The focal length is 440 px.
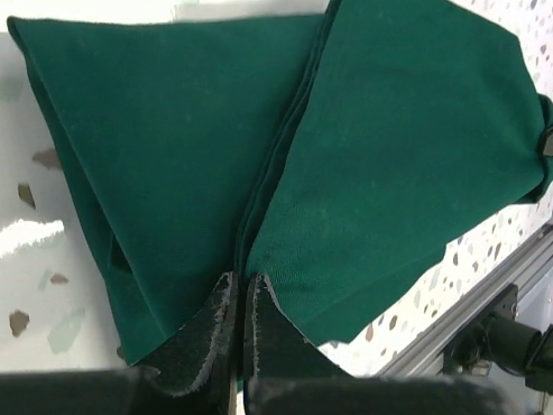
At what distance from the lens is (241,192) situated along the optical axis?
19.1 cm

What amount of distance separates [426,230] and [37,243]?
183 mm

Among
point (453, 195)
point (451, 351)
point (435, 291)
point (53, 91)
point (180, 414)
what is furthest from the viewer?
point (451, 351)

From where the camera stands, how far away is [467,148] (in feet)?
0.789

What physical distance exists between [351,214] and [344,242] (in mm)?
15

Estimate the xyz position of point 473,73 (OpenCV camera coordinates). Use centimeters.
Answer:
(11.4, -7.7, 25.1)

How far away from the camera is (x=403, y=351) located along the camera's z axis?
473mm

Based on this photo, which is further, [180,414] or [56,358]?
[56,358]

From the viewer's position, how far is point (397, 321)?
44.8cm

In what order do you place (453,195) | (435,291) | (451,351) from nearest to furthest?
(453,195) → (435,291) → (451,351)

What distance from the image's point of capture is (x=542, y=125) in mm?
258

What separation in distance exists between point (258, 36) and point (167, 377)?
0.642ft

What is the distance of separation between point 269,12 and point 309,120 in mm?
95

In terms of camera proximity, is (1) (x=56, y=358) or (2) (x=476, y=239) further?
(2) (x=476, y=239)

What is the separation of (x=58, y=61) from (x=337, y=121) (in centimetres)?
12.5

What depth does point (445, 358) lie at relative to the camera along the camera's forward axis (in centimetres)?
53.9

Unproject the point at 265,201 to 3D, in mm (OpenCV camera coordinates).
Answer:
(-5, -3, 178)

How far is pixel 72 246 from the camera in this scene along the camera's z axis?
0.211 meters

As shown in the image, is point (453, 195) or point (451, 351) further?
point (451, 351)

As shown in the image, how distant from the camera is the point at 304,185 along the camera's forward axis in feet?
0.624

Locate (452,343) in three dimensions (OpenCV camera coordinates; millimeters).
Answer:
(217, 168, 538)

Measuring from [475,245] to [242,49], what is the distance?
435 mm

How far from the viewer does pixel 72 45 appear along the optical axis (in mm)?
177
